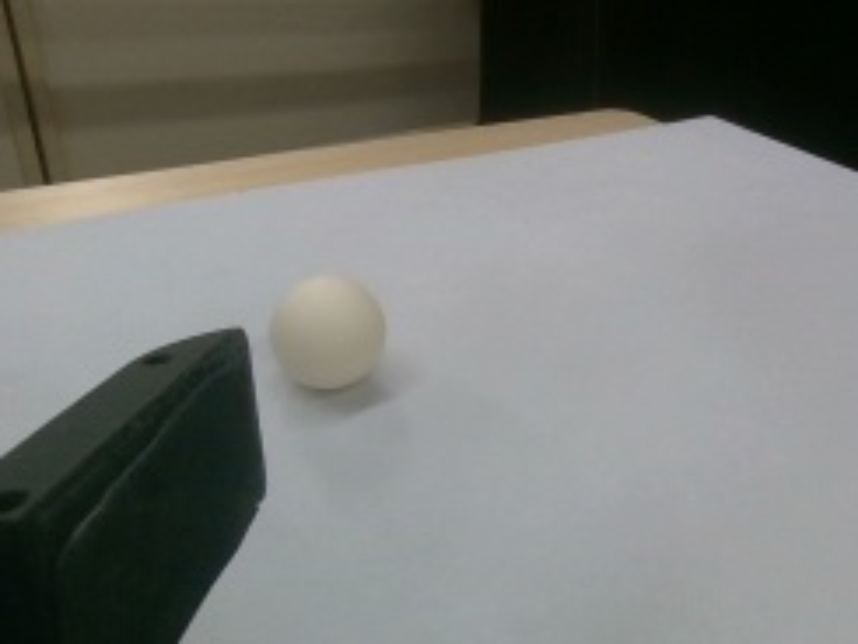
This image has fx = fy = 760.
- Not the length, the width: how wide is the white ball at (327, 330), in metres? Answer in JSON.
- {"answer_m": 0.037}
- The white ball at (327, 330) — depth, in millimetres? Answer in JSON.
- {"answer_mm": 254}
